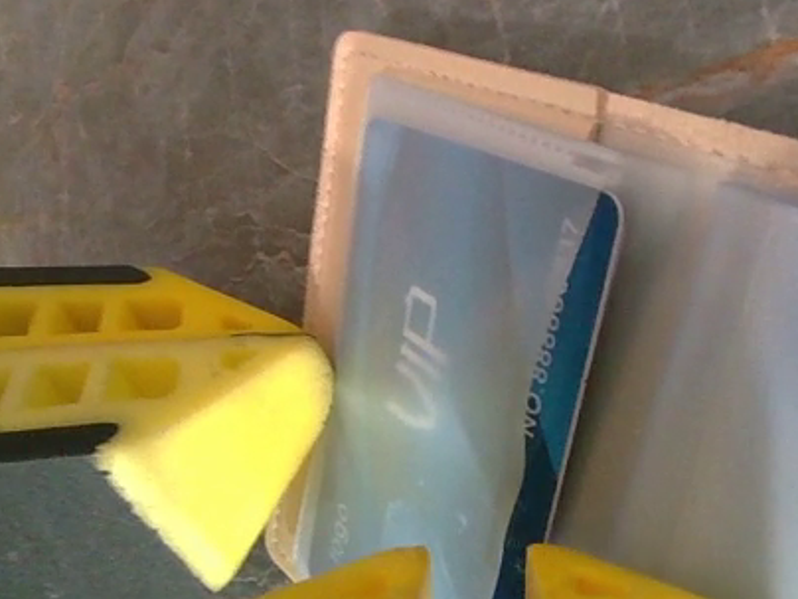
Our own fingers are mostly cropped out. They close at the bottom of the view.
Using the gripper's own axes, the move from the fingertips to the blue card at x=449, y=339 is 0 in to the left, 1 in up and 1 in forward.
